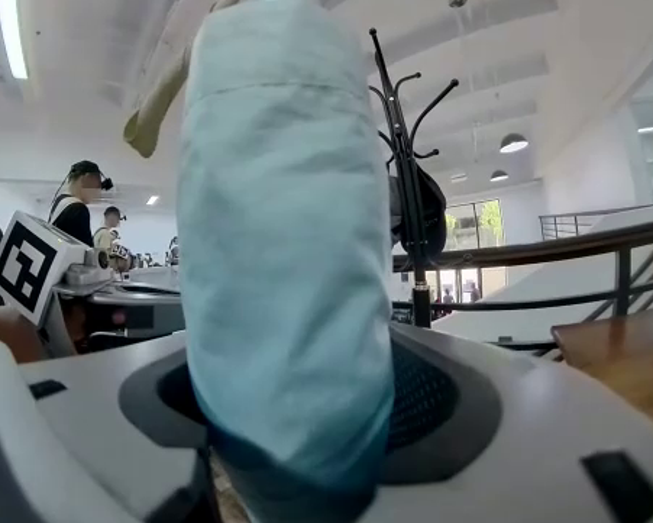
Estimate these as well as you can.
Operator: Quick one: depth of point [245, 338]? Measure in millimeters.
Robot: 68 mm.
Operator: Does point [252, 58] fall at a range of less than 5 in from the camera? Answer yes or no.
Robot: Yes.
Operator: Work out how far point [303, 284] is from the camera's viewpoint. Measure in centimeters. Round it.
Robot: 7 cm.
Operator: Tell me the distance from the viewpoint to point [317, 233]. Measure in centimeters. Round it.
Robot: 7 cm.
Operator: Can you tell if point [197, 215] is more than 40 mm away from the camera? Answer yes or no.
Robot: Yes.
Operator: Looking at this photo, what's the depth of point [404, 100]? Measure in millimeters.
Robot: 3398 mm.
